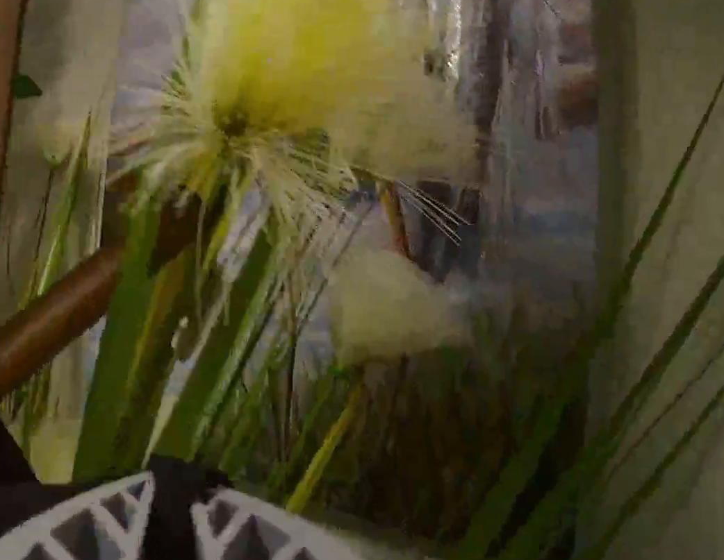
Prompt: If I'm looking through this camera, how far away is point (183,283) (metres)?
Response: 0.322 metres

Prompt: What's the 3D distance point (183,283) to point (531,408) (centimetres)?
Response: 33.5 centimetres

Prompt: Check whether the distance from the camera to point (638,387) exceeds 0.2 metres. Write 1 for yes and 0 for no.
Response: 1

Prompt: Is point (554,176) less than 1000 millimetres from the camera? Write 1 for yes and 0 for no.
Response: 1

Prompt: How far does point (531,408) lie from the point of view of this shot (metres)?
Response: 0.558 metres

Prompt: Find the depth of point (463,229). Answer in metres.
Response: 0.617 metres

